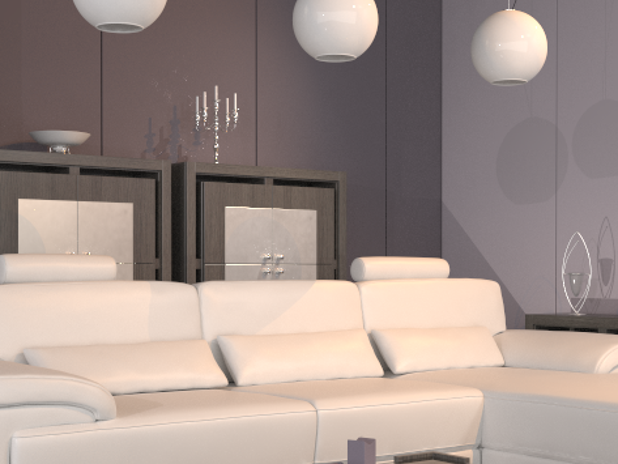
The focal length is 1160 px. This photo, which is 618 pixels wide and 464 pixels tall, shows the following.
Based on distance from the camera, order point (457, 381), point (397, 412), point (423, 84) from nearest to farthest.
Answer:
point (397, 412) → point (457, 381) → point (423, 84)

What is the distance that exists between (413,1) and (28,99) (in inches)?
110

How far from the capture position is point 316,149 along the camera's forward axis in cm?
712

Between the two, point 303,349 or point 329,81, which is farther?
point 329,81

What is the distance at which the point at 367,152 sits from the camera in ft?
24.1

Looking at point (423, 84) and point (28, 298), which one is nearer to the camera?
point (28, 298)

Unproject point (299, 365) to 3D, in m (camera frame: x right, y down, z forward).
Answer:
(-0.03, 0.48, 4.15)

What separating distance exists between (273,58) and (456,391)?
3476 mm

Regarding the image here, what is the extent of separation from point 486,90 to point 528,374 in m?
3.43

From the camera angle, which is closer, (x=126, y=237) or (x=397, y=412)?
(x=397, y=412)

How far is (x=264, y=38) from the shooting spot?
6913 millimetres

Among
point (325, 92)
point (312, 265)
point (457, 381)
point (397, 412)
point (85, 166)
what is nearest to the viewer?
point (397, 412)

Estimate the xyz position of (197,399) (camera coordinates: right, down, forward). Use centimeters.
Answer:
(-34, 51, 354)

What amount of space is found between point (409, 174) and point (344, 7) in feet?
11.8

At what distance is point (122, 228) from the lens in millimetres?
5859

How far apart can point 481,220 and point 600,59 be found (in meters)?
1.30

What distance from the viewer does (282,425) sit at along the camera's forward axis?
11.4 feet

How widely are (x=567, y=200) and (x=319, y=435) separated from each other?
3.70 metres

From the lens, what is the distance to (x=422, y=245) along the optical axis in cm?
762

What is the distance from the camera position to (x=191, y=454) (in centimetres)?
329

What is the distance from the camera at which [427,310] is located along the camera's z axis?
4745 millimetres

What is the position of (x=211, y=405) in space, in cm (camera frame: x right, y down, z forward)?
(-29, 51, 339)

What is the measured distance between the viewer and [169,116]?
6.51 m
